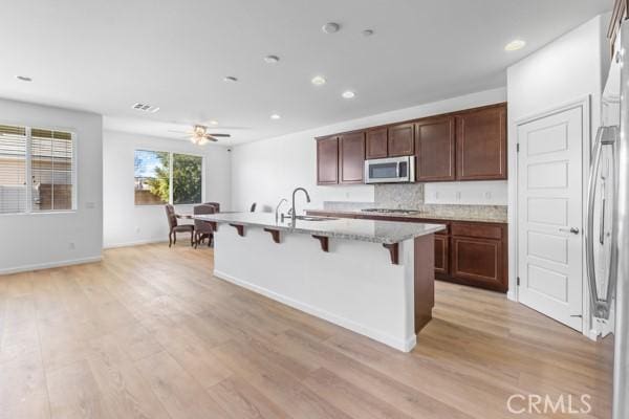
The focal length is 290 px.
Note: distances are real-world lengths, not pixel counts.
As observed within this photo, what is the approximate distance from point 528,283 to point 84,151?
694 centimetres

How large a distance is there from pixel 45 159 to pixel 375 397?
6.07 meters

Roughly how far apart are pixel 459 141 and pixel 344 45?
219 cm

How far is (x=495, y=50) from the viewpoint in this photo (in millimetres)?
3000

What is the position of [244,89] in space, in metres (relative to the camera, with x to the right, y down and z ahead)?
(-0.98, -1.68, 4.11)

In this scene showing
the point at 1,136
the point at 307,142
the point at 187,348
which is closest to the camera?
the point at 187,348

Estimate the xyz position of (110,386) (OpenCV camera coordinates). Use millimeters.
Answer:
(-1299, 1126, 1871)

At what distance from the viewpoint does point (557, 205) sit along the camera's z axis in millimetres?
2787

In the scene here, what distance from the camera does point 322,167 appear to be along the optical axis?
5945 mm

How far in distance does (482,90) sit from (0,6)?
17.0ft

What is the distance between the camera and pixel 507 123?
3.48 m

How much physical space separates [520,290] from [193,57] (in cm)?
437

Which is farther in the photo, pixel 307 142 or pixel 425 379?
pixel 307 142

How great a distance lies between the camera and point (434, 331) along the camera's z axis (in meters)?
2.59

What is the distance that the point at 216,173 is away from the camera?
28.6ft

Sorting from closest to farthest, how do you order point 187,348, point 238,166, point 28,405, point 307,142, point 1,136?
point 28,405
point 187,348
point 1,136
point 307,142
point 238,166

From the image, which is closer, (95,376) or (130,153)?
(95,376)

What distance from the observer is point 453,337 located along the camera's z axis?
2.47 metres

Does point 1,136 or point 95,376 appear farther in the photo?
point 1,136

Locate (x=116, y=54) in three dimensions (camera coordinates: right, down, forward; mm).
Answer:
(-2049, -1604, 3045)

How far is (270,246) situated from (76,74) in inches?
124

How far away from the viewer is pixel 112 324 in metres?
2.76

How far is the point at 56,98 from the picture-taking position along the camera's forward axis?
446 cm
